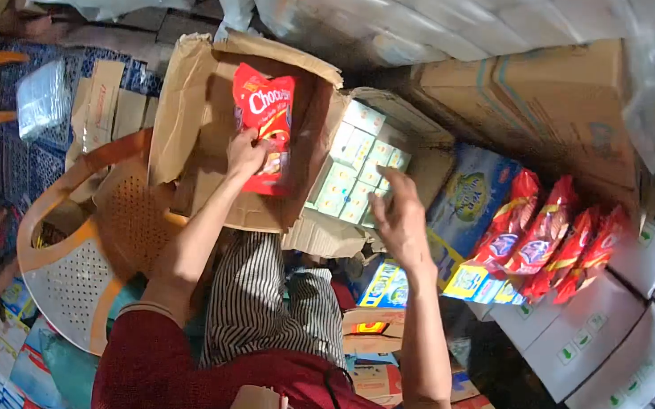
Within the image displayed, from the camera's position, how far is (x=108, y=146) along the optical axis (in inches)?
25.51

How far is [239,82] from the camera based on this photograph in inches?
17.95

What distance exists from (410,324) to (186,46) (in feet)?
1.919

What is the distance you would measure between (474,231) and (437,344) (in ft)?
1.257

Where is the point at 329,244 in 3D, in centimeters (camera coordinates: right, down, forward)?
(0.6, 11.5, 79.4)

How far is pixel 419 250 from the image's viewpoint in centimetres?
32.5

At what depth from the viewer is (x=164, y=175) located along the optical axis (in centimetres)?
53.6

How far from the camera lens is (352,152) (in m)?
0.796

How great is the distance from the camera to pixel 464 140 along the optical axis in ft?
2.177

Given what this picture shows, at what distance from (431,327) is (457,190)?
0.477m

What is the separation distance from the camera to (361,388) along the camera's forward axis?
1.149m

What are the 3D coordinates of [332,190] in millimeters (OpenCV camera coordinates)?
(13, -39, 746)

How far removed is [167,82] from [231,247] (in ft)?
1.222

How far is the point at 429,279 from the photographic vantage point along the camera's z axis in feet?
1.053

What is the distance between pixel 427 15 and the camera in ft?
0.982

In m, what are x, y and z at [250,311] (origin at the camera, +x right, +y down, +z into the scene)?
(-0.147, 0.205, 0.483)

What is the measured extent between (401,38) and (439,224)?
0.496 metres
